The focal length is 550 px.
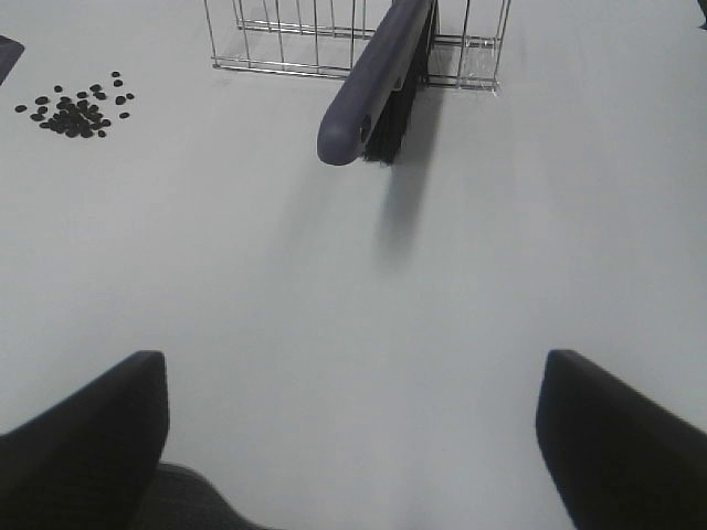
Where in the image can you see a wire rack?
(277,33)

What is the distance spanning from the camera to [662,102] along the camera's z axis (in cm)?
55.4

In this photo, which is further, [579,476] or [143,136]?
[143,136]

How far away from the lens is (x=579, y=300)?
0.409 meters

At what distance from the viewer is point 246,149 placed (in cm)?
51.3

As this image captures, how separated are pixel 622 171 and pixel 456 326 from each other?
22.7 cm

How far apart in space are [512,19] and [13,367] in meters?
0.607

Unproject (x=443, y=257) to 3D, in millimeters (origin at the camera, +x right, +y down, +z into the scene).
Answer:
(71, 9, 434)

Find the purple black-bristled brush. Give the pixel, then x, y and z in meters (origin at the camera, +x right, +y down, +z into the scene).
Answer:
(381,77), at (0.018, -0.111, 0.366)

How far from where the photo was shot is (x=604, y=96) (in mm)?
560

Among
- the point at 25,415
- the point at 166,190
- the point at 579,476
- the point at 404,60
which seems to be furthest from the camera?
the point at 166,190

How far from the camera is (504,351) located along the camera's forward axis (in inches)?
15.09

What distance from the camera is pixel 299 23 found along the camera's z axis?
641 mm

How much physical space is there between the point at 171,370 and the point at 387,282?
165mm

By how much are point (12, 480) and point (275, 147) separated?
462mm

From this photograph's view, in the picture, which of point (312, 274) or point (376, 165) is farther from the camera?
point (376, 165)

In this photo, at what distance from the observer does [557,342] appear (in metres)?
0.388

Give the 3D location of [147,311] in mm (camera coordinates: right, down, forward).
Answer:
(-150, 48, 405)

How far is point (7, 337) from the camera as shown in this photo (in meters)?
0.393
